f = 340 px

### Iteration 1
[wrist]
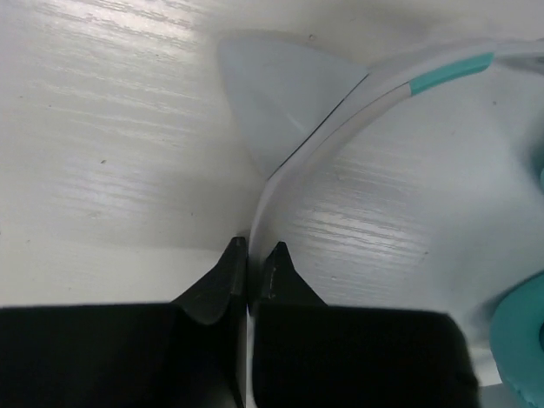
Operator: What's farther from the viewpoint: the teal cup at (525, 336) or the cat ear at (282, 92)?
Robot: The teal cup is further away.
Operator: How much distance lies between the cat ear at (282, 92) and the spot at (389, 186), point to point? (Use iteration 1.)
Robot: It's about 6.1 cm.
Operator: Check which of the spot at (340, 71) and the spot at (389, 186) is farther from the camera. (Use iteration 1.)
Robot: That's the spot at (389, 186).

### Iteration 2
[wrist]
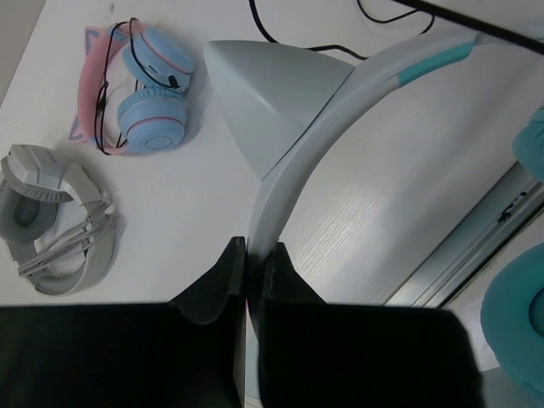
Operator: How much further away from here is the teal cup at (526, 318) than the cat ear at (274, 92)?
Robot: Estimated 4.1 cm.
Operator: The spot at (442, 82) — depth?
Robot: Its depth is about 33.3 cm.
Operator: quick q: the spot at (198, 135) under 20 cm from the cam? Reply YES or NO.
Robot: NO
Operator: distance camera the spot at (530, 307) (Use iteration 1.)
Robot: Around 16.0 cm.
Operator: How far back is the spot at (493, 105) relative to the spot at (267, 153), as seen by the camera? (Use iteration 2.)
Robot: My estimate is 19.8 cm.
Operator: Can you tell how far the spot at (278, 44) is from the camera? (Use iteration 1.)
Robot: 11.9 cm or so.
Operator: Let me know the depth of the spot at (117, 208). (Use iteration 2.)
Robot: 50.7 cm.
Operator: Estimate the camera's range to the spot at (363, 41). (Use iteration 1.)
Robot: Estimated at 12.1 cm.
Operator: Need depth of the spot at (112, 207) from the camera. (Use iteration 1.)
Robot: That's 13.8 cm.
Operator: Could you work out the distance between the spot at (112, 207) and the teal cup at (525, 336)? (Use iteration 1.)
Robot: It comes to 19.2 cm.
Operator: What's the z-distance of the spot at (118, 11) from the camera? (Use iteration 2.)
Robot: Depth: 50.2 cm.
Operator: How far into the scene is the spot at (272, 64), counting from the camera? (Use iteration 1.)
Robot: It's 12.1 cm away.
